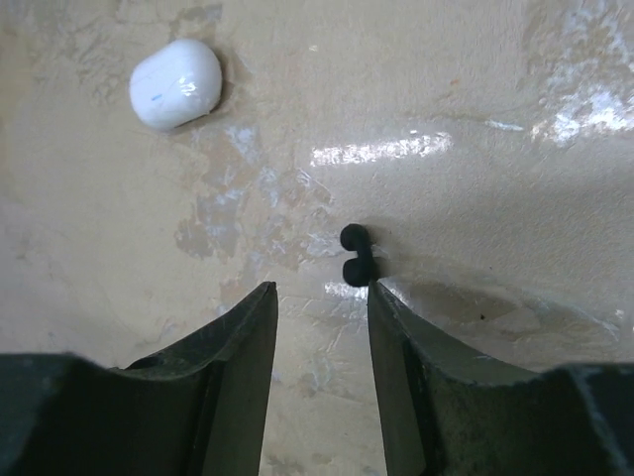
Measured from the camera, the plastic-wrapped lid is 7.9 in away.
The black earbud sits 1.1 in from the gripper's fingertips.
Compared with the fingertips, the plastic-wrapped lid sits off to the side by 3.0 in left.
